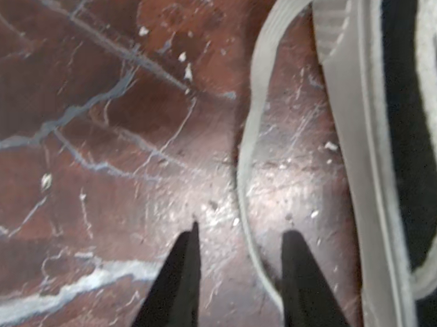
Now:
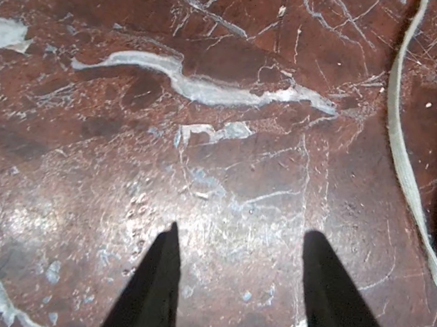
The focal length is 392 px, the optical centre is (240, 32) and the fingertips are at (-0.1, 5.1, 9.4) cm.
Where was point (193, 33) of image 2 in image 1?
out of view
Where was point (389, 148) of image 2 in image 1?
[271, 287]
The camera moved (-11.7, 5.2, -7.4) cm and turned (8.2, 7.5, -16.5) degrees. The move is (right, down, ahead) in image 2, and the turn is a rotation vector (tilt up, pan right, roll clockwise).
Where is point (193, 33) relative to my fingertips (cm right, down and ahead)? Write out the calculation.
Same point in image 1: out of view, so can't triangulate
Depth ≈ 18.0 cm
Right of the camera = (x − centre x) × depth ÷ focal length = (193 − 240) × 18.0 ÷ 392 = -2.2 cm
Down from the camera = (y − centre y) × depth ÷ focal length = (33 − 32) × 18.0 ÷ 392 = 0.0 cm
Offset = (right, down, depth) − fingertips = (-2.2, 0.0, 18.0) − (-0.1, 5.1, 9.4) = (-2.1, -5.1, 8.6) cm
Between the fingers? no
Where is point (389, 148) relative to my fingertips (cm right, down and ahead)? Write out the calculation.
Same point in image 1: (271, 287)
Lens distortion: small
With the camera's turn undone = (271, 287) rotated by (-8.2, -7.5, 16.5) degrees = (129, 369)
Disparity in x = 129 − 389 = -260 px
Pixels from centre = 129 − 240 = -111 px
Depth = (focal length × move right − pixels from centre × move ahead) ÷ disparity = (392 × (-11.7) − (-111) × (-7.4)) ÷ (-260) = (-4586.4 − 821.4) ÷ (-260) = -5407.8 ÷ (-260) = 20.8 cm
Right of the camera ≈ 7.9 cm
Down from the camera ≈ 5.8 cm
Offset = (right, down, depth) − fingertips = (7.9, 5.8, 20.8) − (-0.1, 5.1, 9.4) = (8.0, 0.7, 11.4) cm
Between the fingers? no
